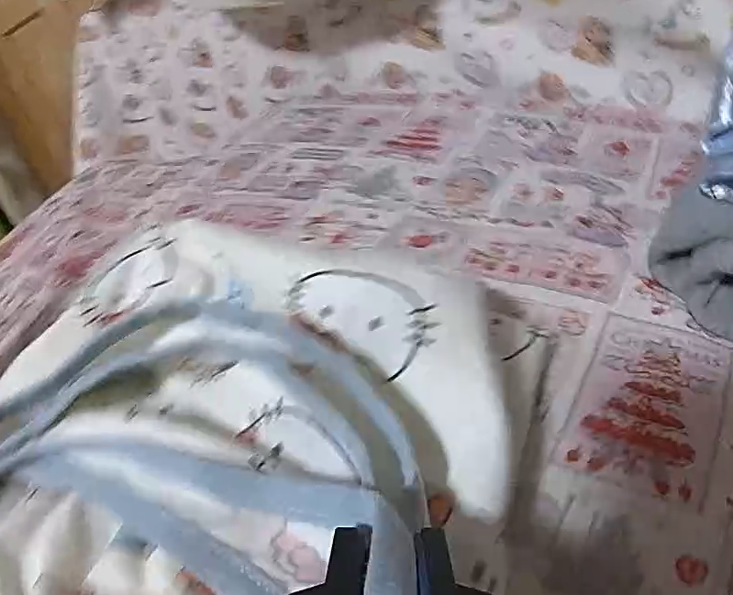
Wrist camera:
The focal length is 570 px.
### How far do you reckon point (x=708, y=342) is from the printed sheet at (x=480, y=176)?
~157 millimetres.

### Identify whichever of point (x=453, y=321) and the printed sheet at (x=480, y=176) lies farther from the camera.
The printed sheet at (x=480, y=176).

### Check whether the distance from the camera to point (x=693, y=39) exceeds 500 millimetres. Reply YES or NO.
NO.

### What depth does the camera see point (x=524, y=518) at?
~154 millimetres.

